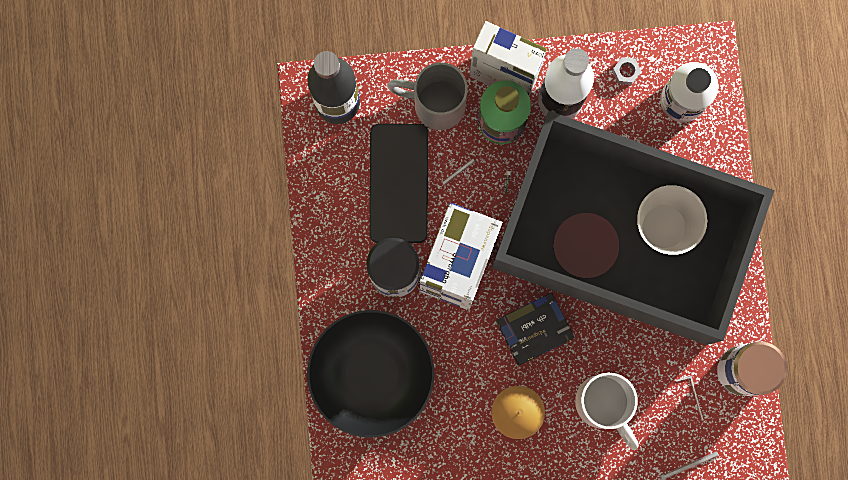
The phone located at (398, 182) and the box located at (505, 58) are 0.25 m apart.
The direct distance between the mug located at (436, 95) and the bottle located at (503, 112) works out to 0.16 m.
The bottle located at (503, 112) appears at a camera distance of 1.98 m.
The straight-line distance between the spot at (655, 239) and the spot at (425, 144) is 0.33 m.
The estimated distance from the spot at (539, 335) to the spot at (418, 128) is 0.32 m.
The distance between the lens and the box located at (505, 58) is 1.95 m.
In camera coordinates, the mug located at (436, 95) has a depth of 2.11 m.
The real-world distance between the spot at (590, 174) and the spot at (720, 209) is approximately 0.18 m.
